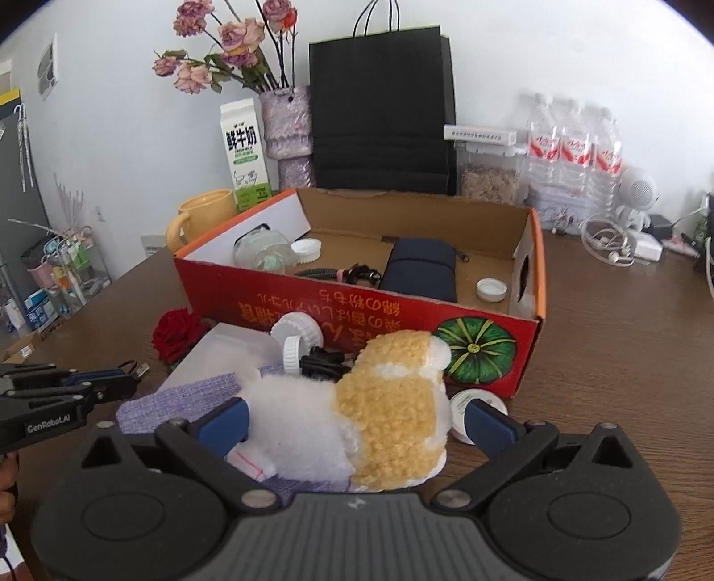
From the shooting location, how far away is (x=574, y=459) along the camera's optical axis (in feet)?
0.202

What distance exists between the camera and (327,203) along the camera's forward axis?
44.3 cm

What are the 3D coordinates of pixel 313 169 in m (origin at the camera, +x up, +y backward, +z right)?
(0.314, -0.625, -0.092)

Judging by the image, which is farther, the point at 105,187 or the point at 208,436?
the point at 105,187

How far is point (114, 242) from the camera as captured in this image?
1.284 metres

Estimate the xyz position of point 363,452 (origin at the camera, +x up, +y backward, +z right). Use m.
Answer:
(-0.055, -0.135, 0.003)

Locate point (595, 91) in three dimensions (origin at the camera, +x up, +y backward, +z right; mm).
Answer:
(417, -370, 429)

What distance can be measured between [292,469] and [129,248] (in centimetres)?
156.4

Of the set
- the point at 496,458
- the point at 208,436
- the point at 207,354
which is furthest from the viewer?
the point at 207,354

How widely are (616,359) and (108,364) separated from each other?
0.500m

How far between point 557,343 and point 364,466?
0.702ft

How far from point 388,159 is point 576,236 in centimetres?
34.3

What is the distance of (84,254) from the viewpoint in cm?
126.2

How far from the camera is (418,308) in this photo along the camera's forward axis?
201mm

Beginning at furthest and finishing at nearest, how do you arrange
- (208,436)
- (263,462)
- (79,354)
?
(79,354) > (263,462) > (208,436)

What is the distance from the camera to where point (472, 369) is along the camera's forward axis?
21.2cm

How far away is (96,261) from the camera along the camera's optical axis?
1.391m

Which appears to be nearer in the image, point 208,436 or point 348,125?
point 208,436

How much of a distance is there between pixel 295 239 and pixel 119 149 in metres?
1.112

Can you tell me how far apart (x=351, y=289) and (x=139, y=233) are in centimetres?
135.8

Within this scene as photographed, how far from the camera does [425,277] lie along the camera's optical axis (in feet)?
0.964

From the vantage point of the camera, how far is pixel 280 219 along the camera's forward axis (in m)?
0.427

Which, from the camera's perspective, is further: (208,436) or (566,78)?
(566,78)
